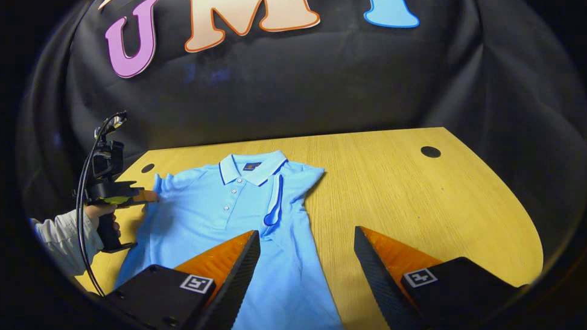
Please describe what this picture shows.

A light blue polo shirt lies on a yellow wooden table in front of a black backdrop with colourful letters, with a gripper's jaws in the foreground and a hand holding another device at the left.

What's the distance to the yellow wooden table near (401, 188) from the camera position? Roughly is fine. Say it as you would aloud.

thirteen inches

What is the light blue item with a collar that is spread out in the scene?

It is a short-sleeved polo shirt.

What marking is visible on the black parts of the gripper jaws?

Black-and-white square fiducial markers

